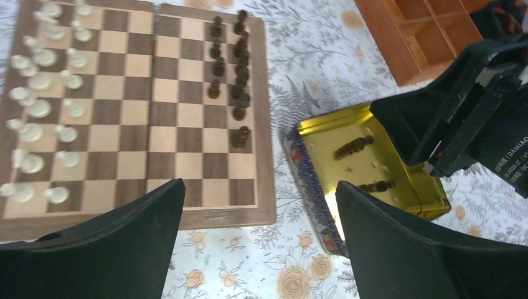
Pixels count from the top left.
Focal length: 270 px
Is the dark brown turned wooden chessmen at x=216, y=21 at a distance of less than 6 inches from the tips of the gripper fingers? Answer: no
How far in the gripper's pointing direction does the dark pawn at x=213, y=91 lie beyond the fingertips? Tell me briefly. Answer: About 7.0 inches, forward only.
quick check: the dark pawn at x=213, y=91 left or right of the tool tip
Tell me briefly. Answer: It's left for the dark pawn at x=213, y=91.
